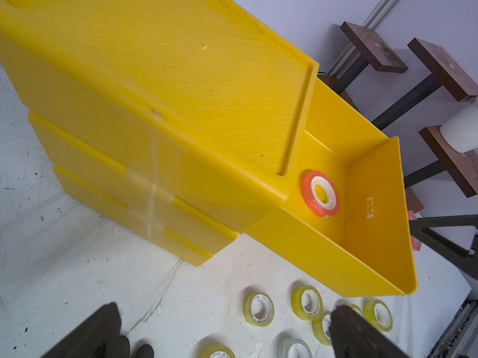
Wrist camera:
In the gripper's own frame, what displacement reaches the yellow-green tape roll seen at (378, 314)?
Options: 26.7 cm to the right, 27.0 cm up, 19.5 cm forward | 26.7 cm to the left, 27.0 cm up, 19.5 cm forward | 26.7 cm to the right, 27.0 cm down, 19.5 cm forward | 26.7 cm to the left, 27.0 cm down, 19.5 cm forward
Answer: 26.7 cm to the right, 27.0 cm down, 19.5 cm forward
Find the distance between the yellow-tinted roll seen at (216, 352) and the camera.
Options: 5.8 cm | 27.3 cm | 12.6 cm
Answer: 27.3 cm
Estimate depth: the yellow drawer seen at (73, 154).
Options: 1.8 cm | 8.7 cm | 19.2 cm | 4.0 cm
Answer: 19.2 cm
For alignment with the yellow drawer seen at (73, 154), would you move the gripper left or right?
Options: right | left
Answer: left
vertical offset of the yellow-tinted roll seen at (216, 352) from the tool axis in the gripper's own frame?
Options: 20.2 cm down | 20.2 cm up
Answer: 20.2 cm down
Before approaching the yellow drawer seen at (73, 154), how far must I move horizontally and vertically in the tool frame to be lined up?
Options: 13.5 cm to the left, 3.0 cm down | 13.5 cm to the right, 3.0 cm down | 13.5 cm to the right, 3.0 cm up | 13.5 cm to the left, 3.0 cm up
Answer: 13.5 cm to the left, 3.0 cm up
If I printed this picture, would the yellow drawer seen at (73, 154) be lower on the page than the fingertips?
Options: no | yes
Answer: no
